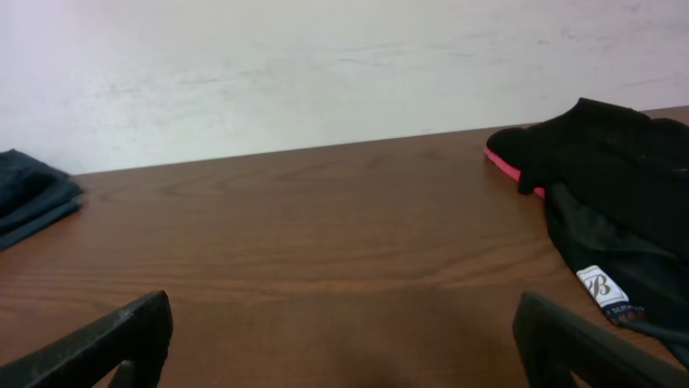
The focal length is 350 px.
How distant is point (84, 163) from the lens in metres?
0.649

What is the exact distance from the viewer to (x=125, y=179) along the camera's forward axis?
2.004 feet

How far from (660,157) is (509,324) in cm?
29.5

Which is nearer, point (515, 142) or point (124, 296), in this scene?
point (124, 296)

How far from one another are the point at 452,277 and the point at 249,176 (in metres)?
0.354

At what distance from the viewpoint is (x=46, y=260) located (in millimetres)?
430

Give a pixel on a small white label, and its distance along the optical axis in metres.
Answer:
[600, 286], 0.281 metres

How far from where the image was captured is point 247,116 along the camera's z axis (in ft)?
1.914

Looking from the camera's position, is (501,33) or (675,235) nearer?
(675,235)

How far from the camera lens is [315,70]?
1.761ft

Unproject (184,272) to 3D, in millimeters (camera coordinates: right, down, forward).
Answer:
(-170, 86, 377)

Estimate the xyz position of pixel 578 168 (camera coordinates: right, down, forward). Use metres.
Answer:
(0.270, -0.027, 0.394)

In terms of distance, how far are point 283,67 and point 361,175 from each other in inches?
8.13

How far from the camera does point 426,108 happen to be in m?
0.564

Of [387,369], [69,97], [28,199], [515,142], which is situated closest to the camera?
[387,369]

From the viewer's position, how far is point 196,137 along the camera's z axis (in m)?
0.608

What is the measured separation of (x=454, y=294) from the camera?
0.303m

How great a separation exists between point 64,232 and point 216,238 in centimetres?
24.5
